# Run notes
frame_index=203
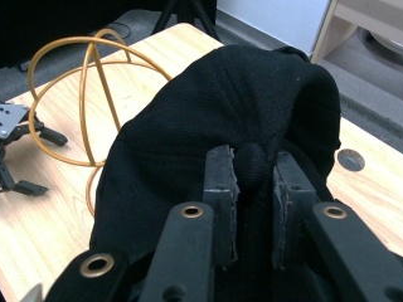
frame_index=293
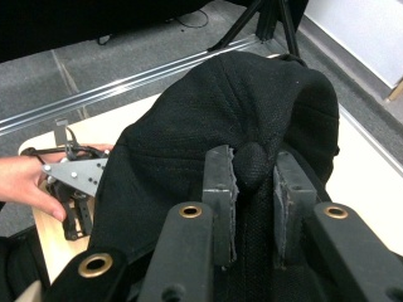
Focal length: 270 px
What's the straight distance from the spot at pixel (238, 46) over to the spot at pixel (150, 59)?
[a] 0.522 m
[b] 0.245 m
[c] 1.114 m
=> a
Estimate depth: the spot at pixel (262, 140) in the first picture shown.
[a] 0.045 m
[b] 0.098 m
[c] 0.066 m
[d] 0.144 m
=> b
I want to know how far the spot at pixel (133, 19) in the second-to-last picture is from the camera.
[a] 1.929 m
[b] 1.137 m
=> a
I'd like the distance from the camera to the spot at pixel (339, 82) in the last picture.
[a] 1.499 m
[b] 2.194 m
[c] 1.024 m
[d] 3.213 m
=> a
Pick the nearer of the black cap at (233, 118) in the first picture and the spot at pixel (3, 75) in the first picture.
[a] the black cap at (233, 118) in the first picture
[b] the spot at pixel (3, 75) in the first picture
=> a
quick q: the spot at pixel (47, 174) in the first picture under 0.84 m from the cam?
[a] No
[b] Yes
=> b
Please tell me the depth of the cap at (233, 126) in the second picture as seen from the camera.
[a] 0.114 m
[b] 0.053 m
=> a
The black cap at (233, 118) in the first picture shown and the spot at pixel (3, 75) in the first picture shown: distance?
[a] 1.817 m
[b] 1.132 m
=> a
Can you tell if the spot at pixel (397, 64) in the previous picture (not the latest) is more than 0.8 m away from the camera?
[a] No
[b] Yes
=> b
